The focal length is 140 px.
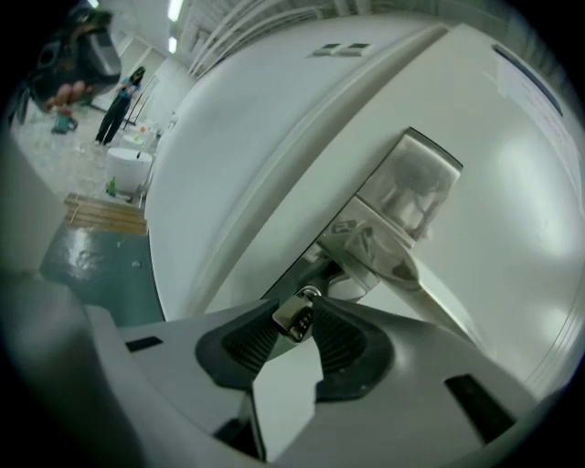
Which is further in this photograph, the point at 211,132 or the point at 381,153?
the point at 211,132

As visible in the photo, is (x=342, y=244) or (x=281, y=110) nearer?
(x=342, y=244)

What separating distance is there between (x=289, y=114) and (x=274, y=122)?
0.04m

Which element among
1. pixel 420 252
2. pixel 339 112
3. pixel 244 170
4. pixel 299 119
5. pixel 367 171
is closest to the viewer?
pixel 420 252

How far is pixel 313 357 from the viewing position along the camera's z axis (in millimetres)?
128

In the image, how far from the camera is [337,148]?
0.13 metres

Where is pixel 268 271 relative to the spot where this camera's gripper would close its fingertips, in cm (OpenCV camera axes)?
(-2.2, -0.6, 4.8)

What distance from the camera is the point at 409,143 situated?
0.324 ft

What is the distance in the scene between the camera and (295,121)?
24.1 centimetres

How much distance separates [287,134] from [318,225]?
0.713ft

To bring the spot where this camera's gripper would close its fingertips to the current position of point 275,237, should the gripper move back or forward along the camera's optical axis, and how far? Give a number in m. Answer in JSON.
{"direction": "forward", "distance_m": 0.048}

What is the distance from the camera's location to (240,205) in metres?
0.25

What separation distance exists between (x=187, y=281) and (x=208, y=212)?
0.771 feet

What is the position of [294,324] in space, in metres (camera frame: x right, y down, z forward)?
(0.001, 0.074, 0.097)

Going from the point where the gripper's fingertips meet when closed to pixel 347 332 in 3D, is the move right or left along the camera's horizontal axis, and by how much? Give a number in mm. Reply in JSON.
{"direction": "right", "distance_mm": 37}

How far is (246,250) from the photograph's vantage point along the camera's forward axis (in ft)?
0.57

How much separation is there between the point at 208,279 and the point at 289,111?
0.42m

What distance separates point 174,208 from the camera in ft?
1.26

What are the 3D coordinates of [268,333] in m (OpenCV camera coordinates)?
(-0.020, 0.080, 0.094)

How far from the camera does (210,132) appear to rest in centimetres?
31.6

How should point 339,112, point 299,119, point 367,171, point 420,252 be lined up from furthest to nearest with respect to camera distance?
1. point 299,119
2. point 339,112
3. point 367,171
4. point 420,252

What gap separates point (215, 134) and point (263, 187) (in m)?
0.28

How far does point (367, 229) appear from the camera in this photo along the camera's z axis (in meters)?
0.11

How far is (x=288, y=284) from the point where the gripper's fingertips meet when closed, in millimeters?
32

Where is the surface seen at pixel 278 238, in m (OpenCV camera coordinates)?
(-0.017, 0.008, 0.153)

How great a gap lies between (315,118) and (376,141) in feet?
0.46
